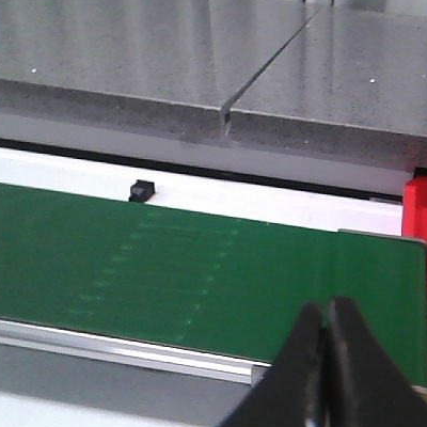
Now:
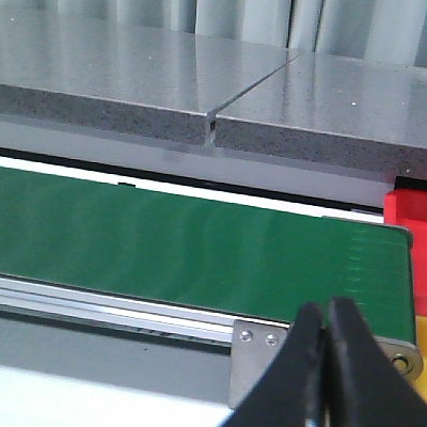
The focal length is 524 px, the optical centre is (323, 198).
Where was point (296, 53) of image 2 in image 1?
[313, 10]
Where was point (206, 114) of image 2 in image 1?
[220, 108]
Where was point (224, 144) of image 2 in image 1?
[240, 137]
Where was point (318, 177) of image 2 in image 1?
[336, 167]
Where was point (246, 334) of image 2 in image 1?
hidden
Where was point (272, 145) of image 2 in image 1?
[288, 137]
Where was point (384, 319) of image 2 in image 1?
[399, 359]
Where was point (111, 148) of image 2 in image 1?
[128, 141]
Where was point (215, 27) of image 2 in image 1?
out of view
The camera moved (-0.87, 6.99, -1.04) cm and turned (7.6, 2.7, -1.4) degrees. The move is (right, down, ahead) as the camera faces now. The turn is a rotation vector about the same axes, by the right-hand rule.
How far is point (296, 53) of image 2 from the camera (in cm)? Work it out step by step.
Same point in image 1: (313, 10)
Lens distortion: small
Without the rotation = (313, 10) rotated by (-7.6, -2.7, 1.4) degrees = (293, 85)
Disparity in y = 85 − 53 = 32 px
Pixels from centre = 85 − 198 = -113 px
Depth = (focal length × move down − pixels from centre × move ahead) / disparity = (524 × 6.99 − (-113) × (-1.04)) / 32 = (3662.76 − 117.52) / 32 = 3545.24 / 32 = 110.8 cm
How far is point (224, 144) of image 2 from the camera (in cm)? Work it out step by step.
Same point in image 1: (240, 137)
Lens distortion: small
Without the rotation = (240, 137) rotated by (-7.6, -2.7, 1.4) degrees = (216, 204)
Disparity in y = 204 − 144 = 60 px
Pixels from centre = 204 − 198 = 6 px
Depth = (focal length × move down − pixels from centre × move ahead) / disparity = (524 × 6.99 − 6 × (-1.04)) / 60 = (3662.76 − (-6.24)) / 60 = 3669 / 60 = 61.1 cm
